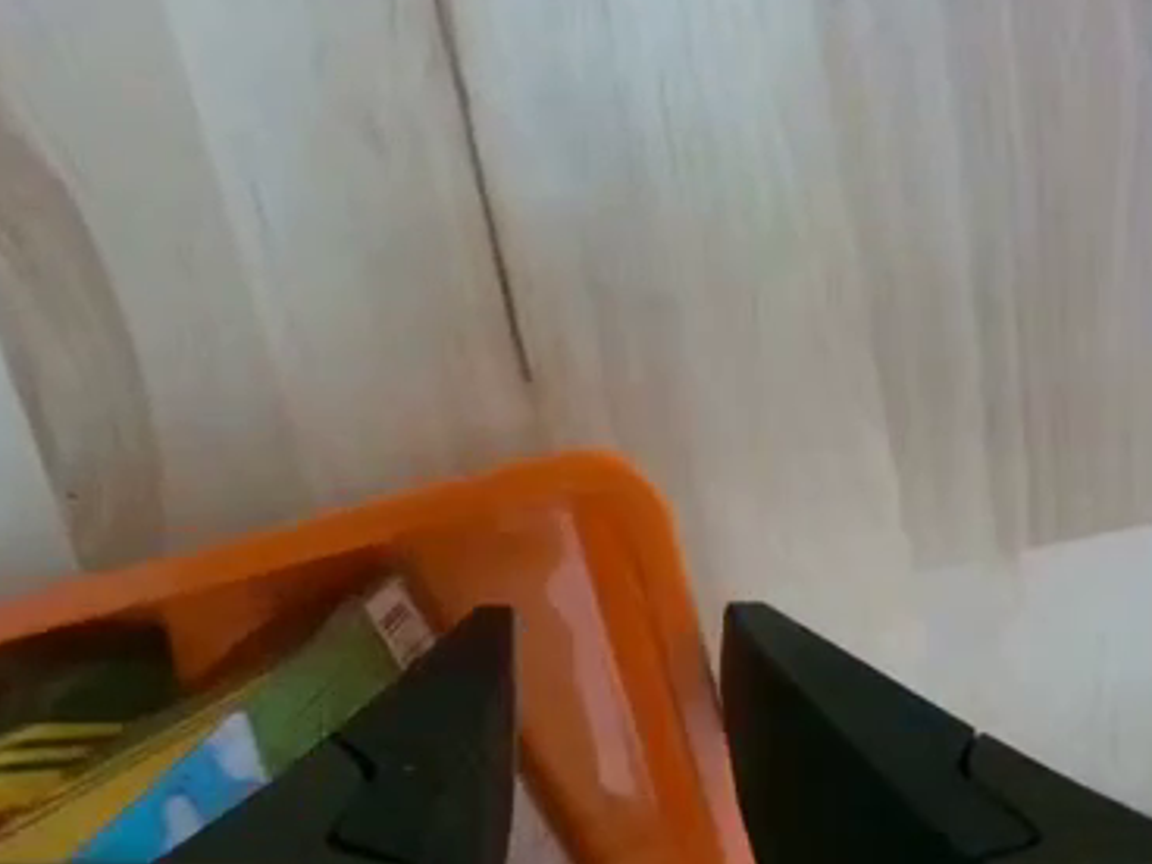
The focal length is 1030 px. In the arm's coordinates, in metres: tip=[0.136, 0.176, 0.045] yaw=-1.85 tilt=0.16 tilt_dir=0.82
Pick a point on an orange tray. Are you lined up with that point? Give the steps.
Orange tray: pixel (483, 558)
Spot straight below the gripper: (661, 514)
Gap right in the image ≈ -0.027 m
Gap up in the image ≈ -0.008 m
Image right, in the arm's axes = (cos(yaw), sin(yaw)) = (cos(-1.85), sin(-1.85)) = (-0.276, -0.961)
Image up, in the arm's axes = (-sin(yaw), cos(yaw)) = (0.961, -0.276)
Move = gap right × image right + gap up × image up = -0.027 × (-0.276, -0.961) + (-0.008) × (0.961, -0.276) = (0.000, 0.028) m
New position = tip + move = (0.136, 0.176) + (0.000, 0.028) = (0.136, 0.204) m
Length of the move = √(0.000² + 0.028²) = 0.028 m
Lined up (within 0.02 m)? 0.028 ≥ 0.02, so no
